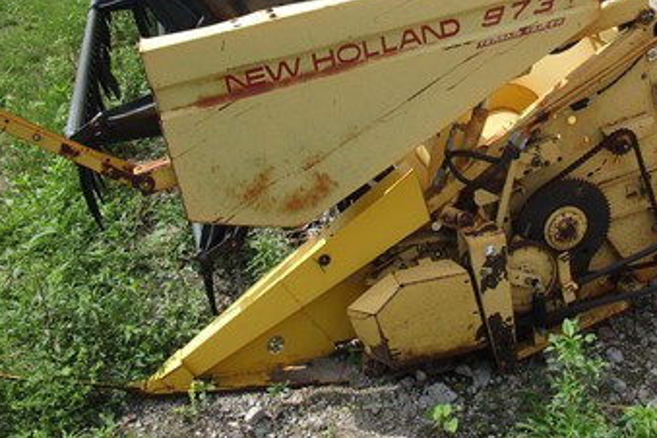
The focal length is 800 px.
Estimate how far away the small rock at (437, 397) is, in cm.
297.7
